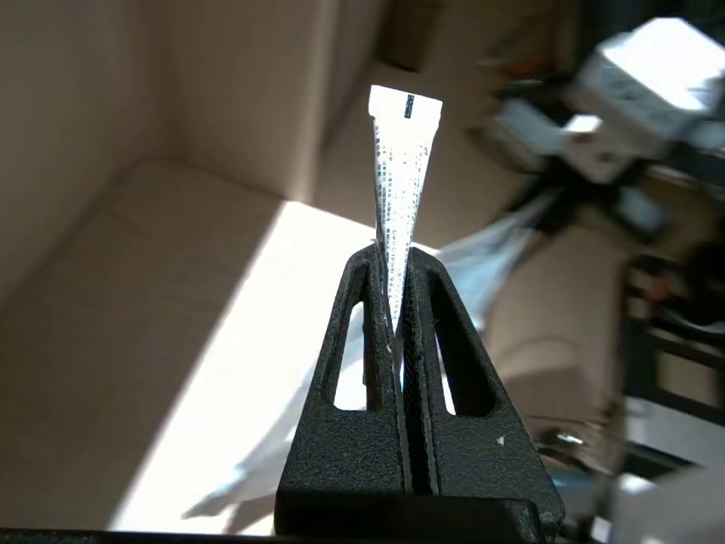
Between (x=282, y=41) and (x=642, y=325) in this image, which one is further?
(x=642, y=325)

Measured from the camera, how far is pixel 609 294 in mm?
1515

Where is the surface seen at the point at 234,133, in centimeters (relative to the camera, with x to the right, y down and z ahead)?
(-10.9, -11.7, 41.2)

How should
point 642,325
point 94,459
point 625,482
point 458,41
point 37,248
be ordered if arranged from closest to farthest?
point 94,459 < point 37,248 < point 625,482 < point 642,325 < point 458,41

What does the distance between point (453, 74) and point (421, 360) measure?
2.132m

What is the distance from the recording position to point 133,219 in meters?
0.418

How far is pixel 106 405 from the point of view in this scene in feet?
1.074

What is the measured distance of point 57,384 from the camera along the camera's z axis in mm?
329

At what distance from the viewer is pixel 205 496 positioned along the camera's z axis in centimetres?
30.6

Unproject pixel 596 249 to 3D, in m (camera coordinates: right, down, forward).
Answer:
(0.765, -0.073, 1.612)

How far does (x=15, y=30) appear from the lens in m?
0.285

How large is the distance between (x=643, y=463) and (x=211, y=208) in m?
0.498

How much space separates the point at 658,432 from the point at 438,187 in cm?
121.0

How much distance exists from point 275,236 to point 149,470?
0.695 feet

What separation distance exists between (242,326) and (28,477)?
16.6 centimetres

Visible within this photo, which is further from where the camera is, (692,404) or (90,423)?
(692,404)

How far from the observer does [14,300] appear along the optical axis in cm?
35.7

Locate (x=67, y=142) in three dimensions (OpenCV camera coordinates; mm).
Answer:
(-215, -95, 350)

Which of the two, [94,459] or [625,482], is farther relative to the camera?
[625,482]

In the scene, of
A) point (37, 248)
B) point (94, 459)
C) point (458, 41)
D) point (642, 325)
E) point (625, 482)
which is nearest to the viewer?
point (94, 459)

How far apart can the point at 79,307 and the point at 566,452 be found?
0.578m

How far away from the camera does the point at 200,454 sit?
0.320 metres

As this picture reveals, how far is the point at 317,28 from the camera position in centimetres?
32.1
